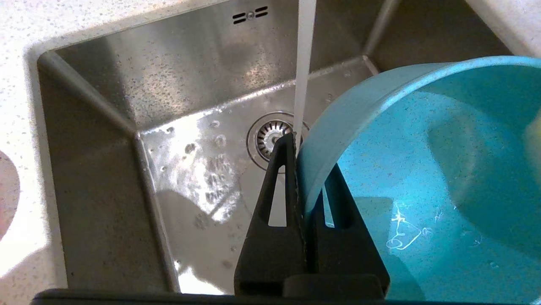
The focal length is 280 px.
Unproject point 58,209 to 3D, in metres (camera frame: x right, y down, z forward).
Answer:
(-0.187, 0.044, 0.240)

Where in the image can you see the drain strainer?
(270,135)

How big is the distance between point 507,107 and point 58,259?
309 millimetres

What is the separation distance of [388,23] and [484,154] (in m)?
0.395

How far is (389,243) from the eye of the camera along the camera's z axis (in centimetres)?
15.6

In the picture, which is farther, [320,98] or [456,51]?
[320,98]

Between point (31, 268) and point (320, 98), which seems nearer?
point (31, 268)

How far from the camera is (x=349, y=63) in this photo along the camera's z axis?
1.749 ft

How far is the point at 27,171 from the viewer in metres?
0.240

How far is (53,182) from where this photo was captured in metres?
0.247

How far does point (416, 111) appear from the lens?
13.6cm

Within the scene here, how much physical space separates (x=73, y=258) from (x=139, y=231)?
0.136 m

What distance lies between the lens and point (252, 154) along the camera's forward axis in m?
0.478

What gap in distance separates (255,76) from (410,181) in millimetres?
366

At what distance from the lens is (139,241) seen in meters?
0.359

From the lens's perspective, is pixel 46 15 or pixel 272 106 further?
pixel 272 106

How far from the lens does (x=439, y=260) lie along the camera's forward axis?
5.86 inches

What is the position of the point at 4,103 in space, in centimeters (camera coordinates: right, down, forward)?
(-25.9, -5.4, 26.5)
